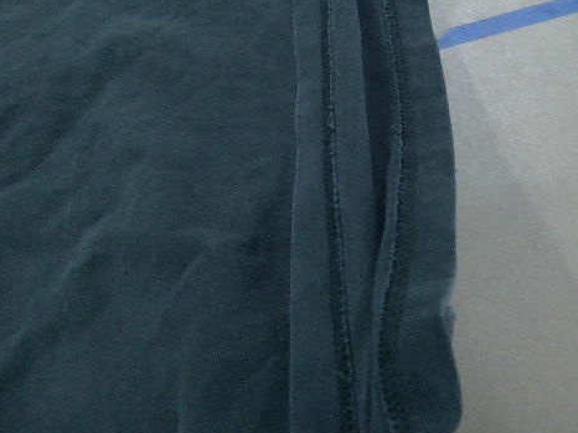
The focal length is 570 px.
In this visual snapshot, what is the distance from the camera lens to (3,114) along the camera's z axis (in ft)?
0.954

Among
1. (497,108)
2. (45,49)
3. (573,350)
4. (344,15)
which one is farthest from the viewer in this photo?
(45,49)

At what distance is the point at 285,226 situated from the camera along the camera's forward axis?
0.784 feet

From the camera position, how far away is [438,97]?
0.244 metres

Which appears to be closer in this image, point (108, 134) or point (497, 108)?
point (497, 108)

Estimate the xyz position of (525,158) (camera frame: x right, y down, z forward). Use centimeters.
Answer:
(9.8, -2.4, 23.0)

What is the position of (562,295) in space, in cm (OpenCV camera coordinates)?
(10.2, 3.0, 20.7)

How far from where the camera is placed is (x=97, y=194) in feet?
0.872

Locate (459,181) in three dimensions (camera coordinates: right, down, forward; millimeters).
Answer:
(70, -14, 232)

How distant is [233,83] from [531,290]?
162 mm

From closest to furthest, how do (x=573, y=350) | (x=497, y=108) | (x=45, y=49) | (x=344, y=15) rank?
1. (x=573, y=350)
2. (x=497, y=108)
3. (x=344, y=15)
4. (x=45, y=49)

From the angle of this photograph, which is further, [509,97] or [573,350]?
[509,97]

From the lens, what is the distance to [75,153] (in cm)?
27.7

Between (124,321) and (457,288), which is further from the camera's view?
(124,321)

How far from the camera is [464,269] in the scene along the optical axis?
21.7 cm

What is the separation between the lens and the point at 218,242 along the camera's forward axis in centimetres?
24.3

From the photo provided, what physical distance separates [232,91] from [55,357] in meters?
0.139

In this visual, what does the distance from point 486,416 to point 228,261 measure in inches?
4.52

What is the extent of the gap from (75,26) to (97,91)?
0.048 metres

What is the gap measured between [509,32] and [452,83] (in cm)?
3.8

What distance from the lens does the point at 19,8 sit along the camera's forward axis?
1.074 ft

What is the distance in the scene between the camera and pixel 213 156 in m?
0.261

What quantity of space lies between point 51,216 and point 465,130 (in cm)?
18.8
